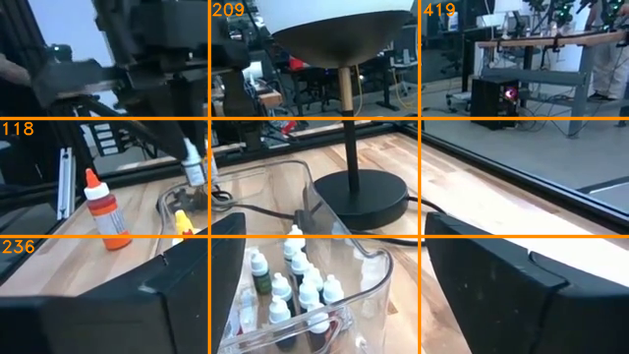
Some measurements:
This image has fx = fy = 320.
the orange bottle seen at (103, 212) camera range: 0.44 m
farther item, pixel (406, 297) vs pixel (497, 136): Pixel (497, 136)
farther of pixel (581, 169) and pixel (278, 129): Pixel (581, 169)
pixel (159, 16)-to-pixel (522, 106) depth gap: 3.14 m
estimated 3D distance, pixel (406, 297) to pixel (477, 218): 0.18 m
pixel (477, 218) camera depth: 0.41 m
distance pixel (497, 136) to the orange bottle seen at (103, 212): 3.43 m
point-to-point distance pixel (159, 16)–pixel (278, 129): 0.59 m
